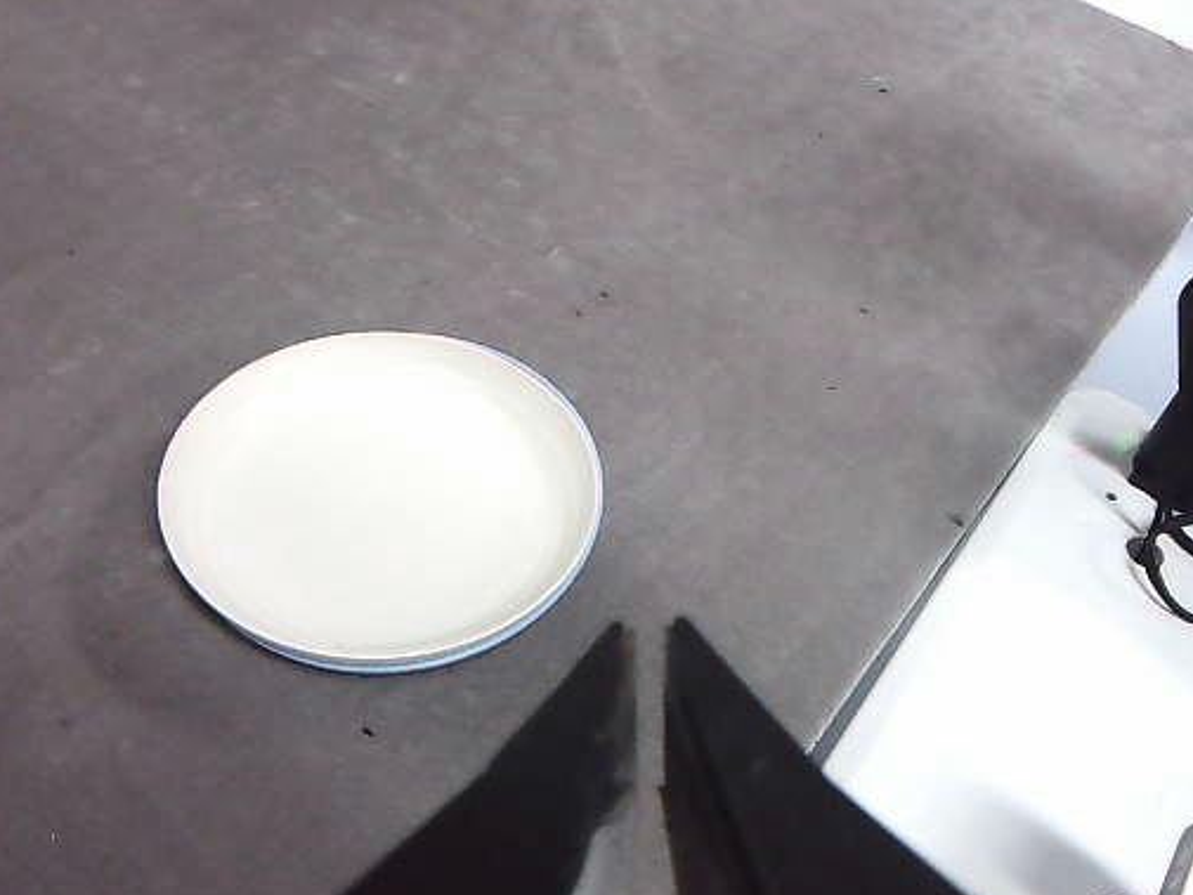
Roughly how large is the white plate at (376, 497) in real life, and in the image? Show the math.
Real span ≈ 21.4 cm
Opposite edges: (157, 502), (603, 502)
Span in pixels = 603 − 157 = 446 px
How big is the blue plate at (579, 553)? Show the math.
Real span ≈ 21.4 cm
Opposite edges: (157, 502), (603, 502)
Span in pixels = 603 − 157 = 446 px
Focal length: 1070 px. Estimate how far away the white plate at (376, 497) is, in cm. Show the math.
Distance = focal length × real span ÷ span in pixels = 1070 × 21.4 ÷ 446 = 51.3 cm
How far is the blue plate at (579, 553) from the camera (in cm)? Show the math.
Distance = focal length × real span ÷ span in pixels = 1070 × 21.4 ÷ 446 = 51.3 cm
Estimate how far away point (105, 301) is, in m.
0.607
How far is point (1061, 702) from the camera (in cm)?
51.6
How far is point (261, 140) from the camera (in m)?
0.714
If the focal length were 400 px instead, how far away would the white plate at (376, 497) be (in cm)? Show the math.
Distance = focal length × real span ÷ span in pixels = 400 × 21.4 ÷ 446 = 19.2 cm
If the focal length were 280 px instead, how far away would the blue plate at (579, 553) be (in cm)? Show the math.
Distance = focal length × real span ÷ span in pixels = 280 × 21.4 ÷ 446 = 13.4 cm
